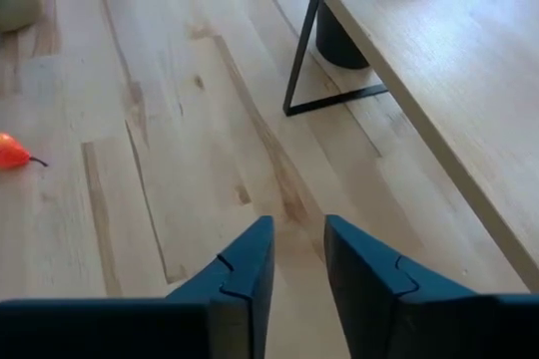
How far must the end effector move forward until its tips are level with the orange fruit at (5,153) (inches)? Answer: 6.5 inches or so.
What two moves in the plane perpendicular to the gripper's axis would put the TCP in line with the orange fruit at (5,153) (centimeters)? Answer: It's 23.7 centimeters to the left and 2.1 centimeters down in the gripper's frame.
